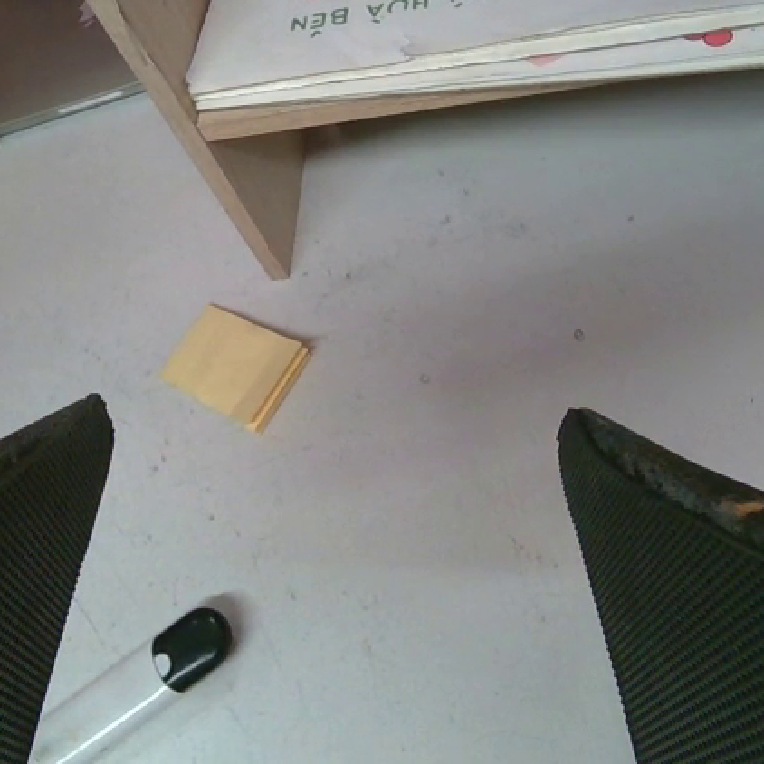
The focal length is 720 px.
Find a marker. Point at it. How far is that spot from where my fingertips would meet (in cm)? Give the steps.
Where the fingertips would meet: at (334, 420), depth ≈ 14.9 cm
Marker: at (149, 681), depth ≈ 30.7 cm
Forward = object depth − fingertip depth = 30.7 − 14.9 = 15.8 cm
Right of the fingertips ≈ -8.2 cm
Down from the fingertips ≈ 13.1 cm
Total distance = √(forward² + right² + down²) = √(15.8² + (-8.2)² + 13.1²) = 22.1 cm
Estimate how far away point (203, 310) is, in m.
0.411
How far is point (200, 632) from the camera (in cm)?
31.0
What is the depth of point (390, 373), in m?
0.364
